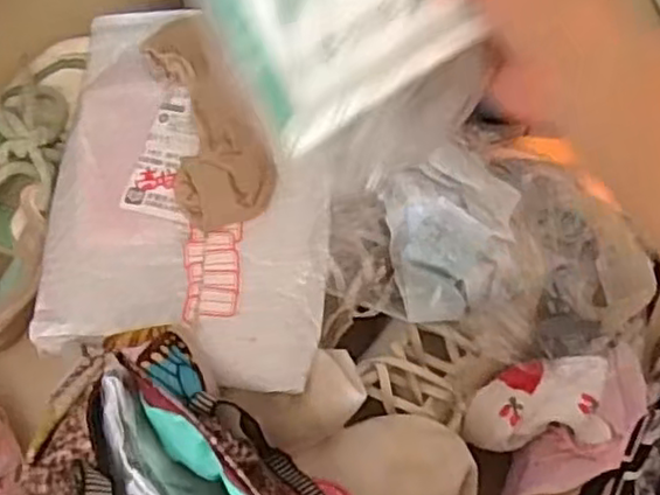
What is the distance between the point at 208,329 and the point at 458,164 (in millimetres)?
201

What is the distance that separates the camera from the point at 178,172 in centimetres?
50.4

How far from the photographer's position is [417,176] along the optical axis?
506 mm

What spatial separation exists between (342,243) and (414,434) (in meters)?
0.139

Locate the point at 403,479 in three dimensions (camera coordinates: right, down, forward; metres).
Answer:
(0.041, 0.129, 0.431)

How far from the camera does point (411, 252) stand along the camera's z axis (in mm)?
504

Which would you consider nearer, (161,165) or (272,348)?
(272,348)

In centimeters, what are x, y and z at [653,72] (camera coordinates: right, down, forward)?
(11.1, -6.0, 28.9)

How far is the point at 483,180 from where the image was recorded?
0.531m

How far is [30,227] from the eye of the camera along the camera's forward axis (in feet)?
1.699

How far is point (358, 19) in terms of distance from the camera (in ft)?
1.179

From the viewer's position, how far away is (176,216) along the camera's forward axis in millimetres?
497

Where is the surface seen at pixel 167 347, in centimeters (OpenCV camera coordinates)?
(-8.9, 5.5, 42.0)

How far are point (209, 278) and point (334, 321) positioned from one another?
8.4 cm

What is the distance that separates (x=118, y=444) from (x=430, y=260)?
226 mm

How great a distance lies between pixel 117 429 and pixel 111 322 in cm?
9.5

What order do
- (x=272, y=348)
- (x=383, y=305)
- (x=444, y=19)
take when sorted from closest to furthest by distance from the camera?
1. (x=444, y=19)
2. (x=272, y=348)
3. (x=383, y=305)

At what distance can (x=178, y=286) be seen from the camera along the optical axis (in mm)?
475

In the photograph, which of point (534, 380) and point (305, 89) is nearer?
point (305, 89)

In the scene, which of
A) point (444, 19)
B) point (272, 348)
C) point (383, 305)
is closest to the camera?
point (444, 19)

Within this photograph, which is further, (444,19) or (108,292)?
(108,292)

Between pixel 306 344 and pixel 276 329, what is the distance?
2.0 centimetres

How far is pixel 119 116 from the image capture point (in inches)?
20.75
